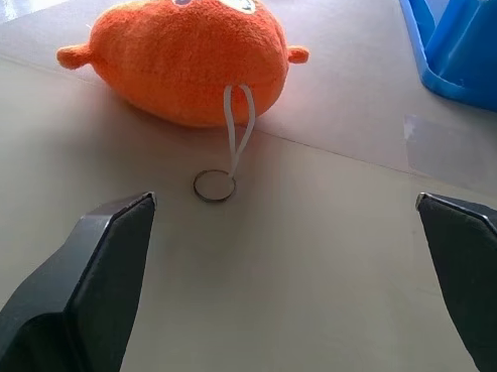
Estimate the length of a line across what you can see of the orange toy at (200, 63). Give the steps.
Actual size ≈ 7.4 cm
Edges: (153, 113), (259, 1)
Size in pixels = √((259 - 153)² + (113 - 1)²) = 154 px
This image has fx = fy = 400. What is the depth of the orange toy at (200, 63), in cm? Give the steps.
Depth = focal length · actual size / size in pixels = 400 · 7.4 / 154 = 19.2 cm
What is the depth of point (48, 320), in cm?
5.8
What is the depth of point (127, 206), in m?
0.089
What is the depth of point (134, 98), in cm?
19.5
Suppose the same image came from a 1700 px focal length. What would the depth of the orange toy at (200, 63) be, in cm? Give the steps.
Depth = focal length · actual size / size in pixels = 1700 · 7.4 / 154 = 81.7 cm
